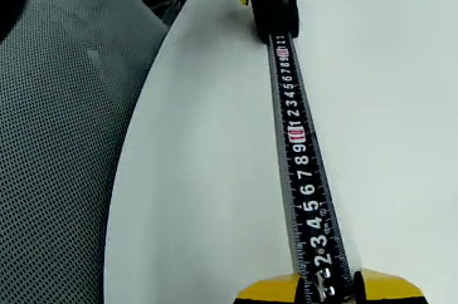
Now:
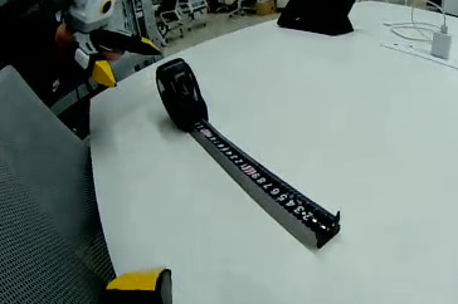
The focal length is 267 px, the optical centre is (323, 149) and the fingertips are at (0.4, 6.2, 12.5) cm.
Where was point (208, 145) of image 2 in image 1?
[273, 71]
